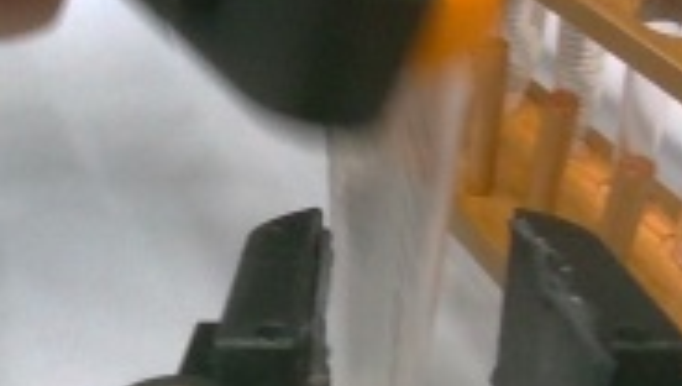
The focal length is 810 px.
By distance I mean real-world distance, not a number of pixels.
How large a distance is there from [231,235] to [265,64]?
0.213 metres

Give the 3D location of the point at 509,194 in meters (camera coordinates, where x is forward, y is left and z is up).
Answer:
(0.276, -0.057, -0.001)

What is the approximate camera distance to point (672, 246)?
0.256 meters

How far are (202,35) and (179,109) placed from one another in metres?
0.263

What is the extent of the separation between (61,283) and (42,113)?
0.324 feet

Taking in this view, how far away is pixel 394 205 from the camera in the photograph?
10.1 centimetres

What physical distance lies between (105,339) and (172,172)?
7.9cm

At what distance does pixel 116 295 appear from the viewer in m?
0.269

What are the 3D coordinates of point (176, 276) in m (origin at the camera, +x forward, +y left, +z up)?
(0.274, 0.056, -0.029)

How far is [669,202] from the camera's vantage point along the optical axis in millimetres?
270

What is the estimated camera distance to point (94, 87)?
1.160 feet

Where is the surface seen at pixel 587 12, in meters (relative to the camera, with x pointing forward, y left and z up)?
(0.231, -0.070, 0.051)

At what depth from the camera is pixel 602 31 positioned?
22.8cm

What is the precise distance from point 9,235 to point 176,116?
0.276 ft

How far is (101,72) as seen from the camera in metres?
0.363

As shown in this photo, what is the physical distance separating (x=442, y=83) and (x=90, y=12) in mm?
347

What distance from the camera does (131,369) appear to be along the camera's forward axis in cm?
24.7

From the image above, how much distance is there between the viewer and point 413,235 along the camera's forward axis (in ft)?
0.341

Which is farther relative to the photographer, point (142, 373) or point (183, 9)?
point (142, 373)
